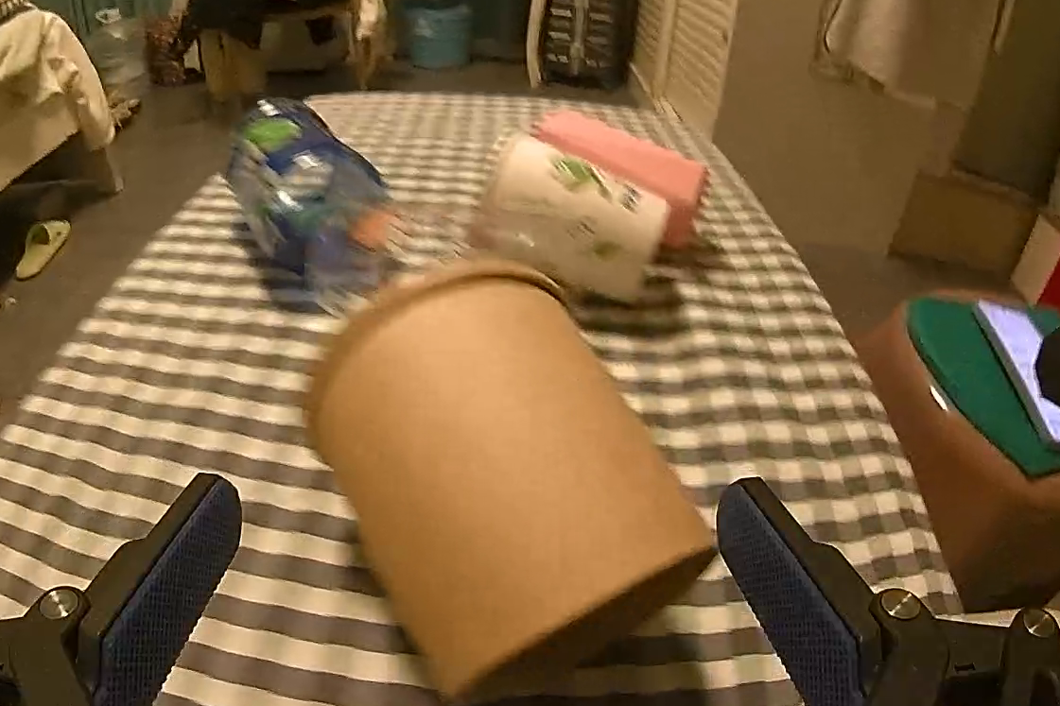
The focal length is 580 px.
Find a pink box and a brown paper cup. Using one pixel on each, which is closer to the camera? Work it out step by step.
Pink box: pixel (649, 164), depth ≈ 28.5 cm
Brown paper cup: pixel (528, 524), depth ≈ 10.4 cm
Compare the depths: 10.4 < 28.5
Closer: brown paper cup
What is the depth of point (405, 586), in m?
0.115
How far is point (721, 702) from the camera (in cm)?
12.6
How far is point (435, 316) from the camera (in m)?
0.134
